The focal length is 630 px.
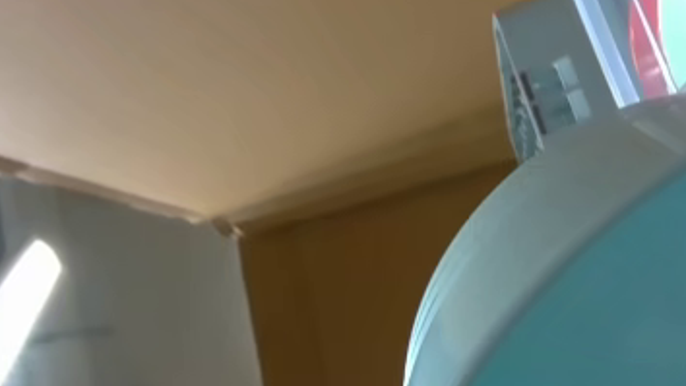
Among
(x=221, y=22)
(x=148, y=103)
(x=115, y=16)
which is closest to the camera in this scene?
(x=115, y=16)

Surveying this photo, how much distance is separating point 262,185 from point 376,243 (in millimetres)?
247

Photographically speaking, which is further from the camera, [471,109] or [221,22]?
[471,109]

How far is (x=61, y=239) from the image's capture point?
2.615 m

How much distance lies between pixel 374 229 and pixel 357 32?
543 mm

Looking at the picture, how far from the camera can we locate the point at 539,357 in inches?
5.82

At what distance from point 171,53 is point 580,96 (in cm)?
45.2

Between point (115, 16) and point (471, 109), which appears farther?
point (471, 109)

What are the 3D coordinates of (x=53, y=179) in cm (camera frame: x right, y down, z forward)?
(-42.1, -2.0, 96.1)

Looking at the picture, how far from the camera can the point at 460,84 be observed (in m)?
0.971

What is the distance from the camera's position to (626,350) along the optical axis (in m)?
0.141

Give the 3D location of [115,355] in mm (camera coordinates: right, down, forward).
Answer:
(-959, 693, 2764)

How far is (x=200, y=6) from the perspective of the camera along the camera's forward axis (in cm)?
66.3

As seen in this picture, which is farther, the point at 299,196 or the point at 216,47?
the point at 299,196

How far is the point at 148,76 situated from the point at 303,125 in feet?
0.925

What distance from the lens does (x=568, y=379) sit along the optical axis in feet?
0.481

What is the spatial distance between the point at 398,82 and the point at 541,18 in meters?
0.390

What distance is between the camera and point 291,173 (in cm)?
116.5

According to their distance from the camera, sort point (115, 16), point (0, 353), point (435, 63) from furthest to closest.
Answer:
1. point (0, 353)
2. point (435, 63)
3. point (115, 16)

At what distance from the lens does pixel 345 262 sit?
4.082 ft

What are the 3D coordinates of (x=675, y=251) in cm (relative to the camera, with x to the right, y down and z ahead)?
(7.2, 1.3, 13.0)

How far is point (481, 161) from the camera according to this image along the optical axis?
1194 millimetres
